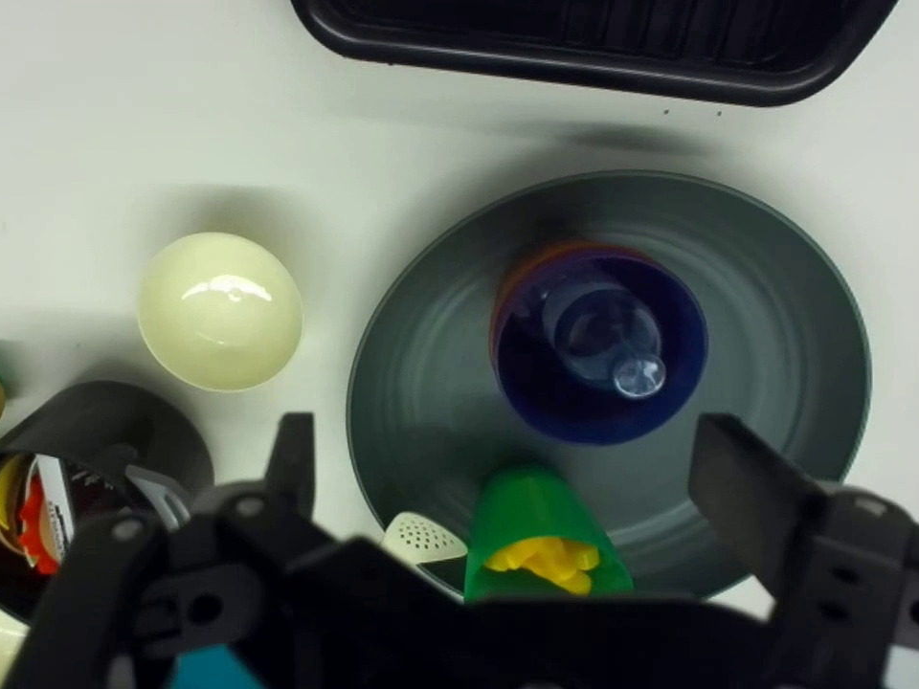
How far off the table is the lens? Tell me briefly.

The camera is 357 mm above the table.

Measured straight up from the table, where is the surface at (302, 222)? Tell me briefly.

Relative to the table, the height of the surface at (302, 222) is 0 mm.

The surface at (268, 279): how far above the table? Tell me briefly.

The surface at (268, 279) is 25 mm above the table.

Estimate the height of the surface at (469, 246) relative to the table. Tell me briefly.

Relative to the table, the height of the surface at (469, 246) is 16 mm.

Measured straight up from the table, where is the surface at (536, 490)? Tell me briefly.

The surface at (536, 490) is 43 mm above the table.

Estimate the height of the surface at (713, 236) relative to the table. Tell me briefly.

Relative to the table, the height of the surface at (713, 236) is 17 mm.

